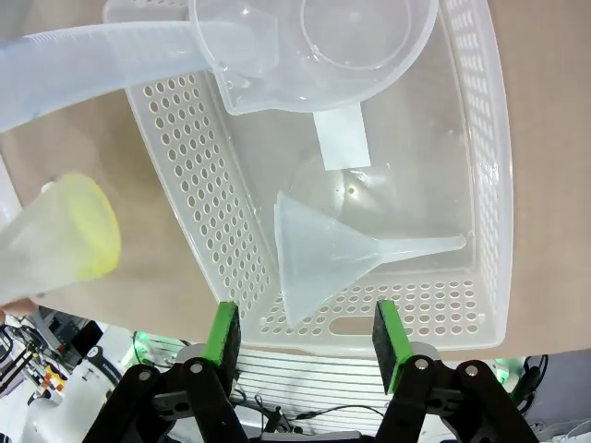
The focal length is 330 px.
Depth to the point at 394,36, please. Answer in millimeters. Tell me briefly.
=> Estimated at 192 millimeters.
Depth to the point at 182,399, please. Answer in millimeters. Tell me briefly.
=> Estimated at 87 millimeters.
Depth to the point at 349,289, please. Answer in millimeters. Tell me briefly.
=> Estimated at 289 millimeters.
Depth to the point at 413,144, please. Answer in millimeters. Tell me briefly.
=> Estimated at 225 millimeters.
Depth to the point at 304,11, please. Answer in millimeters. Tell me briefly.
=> Estimated at 200 millimeters.
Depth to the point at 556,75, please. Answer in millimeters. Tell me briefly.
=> Estimated at 163 millimeters.
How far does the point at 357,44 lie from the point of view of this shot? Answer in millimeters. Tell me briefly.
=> Roughly 202 millimeters.
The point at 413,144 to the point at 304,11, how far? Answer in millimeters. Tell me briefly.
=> About 123 millimeters.
